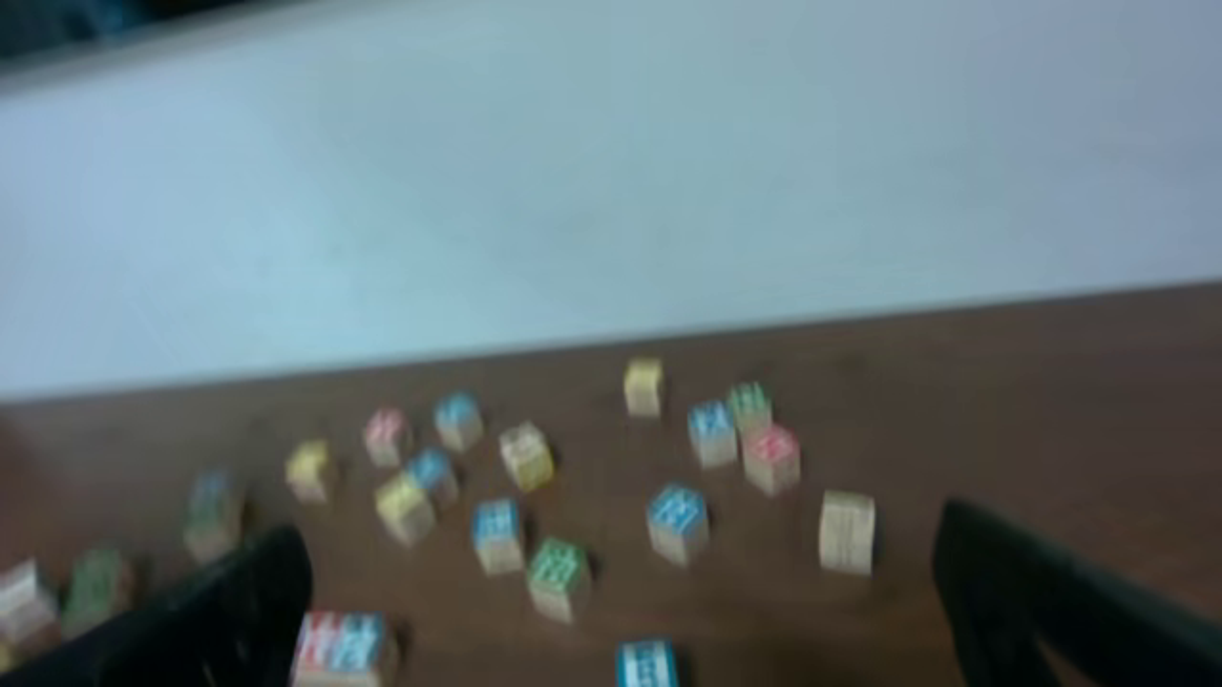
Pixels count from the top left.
Input: Counting sideways only, which of the block located at [846, 523] or the cube located at [558, 581] sits farther from the left side of the frame?
Output: the block
Input: Suppose the block located at [846, 523] stays put and the cube located at [558, 581] is blown toward it. Would the cube located at [558, 581] drift to the right in the photo?
Output: yes
